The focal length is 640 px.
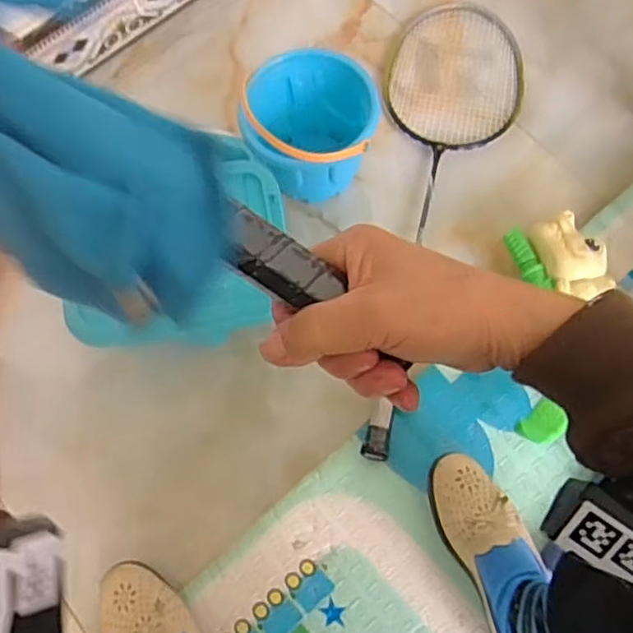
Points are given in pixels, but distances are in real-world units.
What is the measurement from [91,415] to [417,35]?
0.715m

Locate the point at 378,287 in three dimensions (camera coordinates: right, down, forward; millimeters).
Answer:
(25, -12, 264)

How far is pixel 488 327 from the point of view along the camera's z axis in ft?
0.862

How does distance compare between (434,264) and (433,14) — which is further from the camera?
(433,14)

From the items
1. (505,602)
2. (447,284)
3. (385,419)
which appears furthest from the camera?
(385,419)

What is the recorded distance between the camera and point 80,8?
0.876 m

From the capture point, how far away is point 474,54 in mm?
958

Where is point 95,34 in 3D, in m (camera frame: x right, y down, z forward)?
(-0.320, -0.408, 0.933)

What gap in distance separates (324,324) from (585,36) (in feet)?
3.972

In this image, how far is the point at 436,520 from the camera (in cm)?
68.2

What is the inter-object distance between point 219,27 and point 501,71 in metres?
0.436

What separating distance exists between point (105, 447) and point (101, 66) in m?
0.576

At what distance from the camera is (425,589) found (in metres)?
0.685

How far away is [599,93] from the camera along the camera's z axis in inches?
49.16

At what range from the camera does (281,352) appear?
10.74 inches

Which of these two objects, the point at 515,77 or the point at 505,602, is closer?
the point at 505,602

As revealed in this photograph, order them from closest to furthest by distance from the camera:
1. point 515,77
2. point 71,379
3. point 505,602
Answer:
point 505,602 < point 71,379 < point 515,77

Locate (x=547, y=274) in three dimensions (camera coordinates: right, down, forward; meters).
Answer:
(0.270, -0.049, 0.751)

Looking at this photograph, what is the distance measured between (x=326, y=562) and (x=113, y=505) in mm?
256

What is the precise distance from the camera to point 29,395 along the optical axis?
2.698ft

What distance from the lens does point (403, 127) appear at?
90.7cm

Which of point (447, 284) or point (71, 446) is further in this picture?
point (71, 446)

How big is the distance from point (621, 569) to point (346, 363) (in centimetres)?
13.8
